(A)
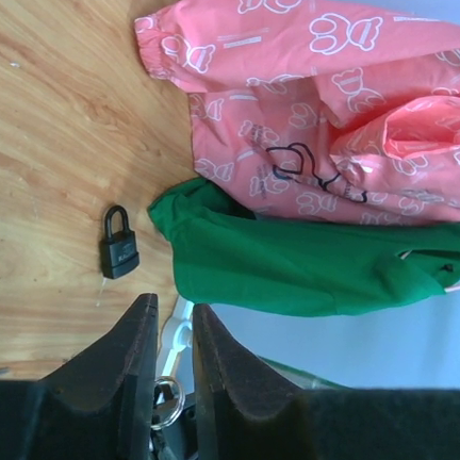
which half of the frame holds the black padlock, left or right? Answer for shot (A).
Left.
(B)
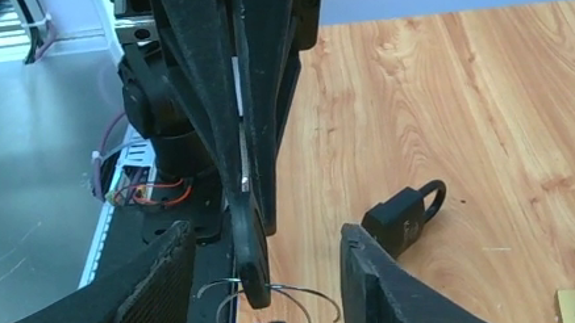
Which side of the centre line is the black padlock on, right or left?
Right.
